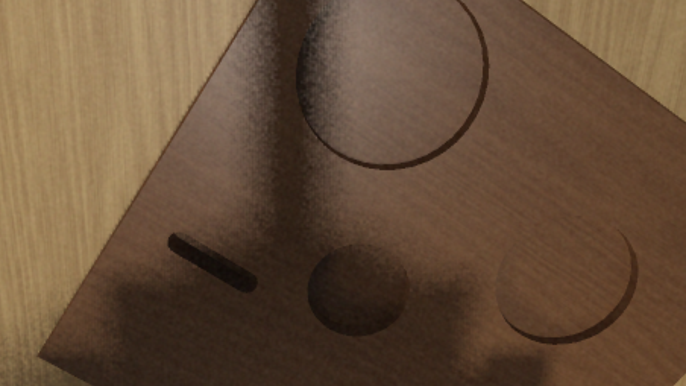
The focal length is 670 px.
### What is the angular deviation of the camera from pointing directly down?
19 degrees

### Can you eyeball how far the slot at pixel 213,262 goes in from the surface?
0.008 m

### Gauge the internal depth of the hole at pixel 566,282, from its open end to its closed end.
0.003 m

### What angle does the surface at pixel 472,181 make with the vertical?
90 degrees

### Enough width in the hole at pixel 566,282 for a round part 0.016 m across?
Yes

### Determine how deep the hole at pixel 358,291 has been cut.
0.005 m

